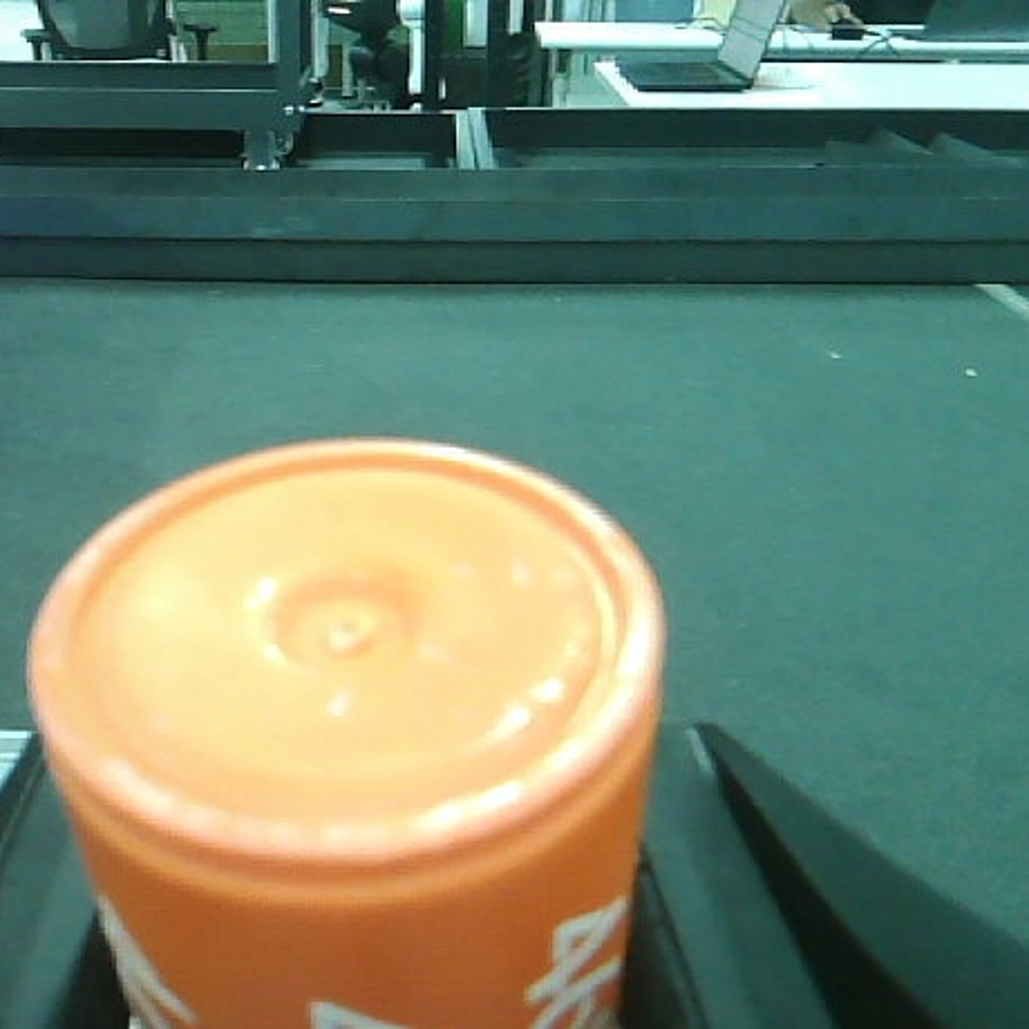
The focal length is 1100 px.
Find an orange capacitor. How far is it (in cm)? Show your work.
Pixel: (350, 739)
Edge pixels: (48, 756), (654, 756)
Apparent size = 654 - 48 = 606 px
True size: about 4.1 cm
Depth = focal length * true size / apparent size = 1100 * 4.1 / 606 = 7.4 cm
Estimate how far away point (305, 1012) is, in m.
0.072
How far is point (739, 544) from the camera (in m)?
0.636
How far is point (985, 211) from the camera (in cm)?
96.8
